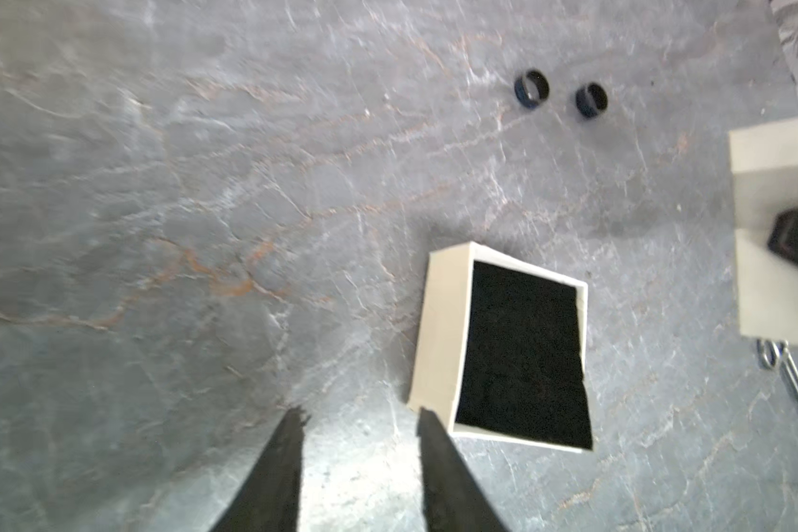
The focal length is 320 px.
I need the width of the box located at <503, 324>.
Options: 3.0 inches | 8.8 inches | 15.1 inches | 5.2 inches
3.0 inches
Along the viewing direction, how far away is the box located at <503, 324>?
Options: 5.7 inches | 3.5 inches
5.7 inches
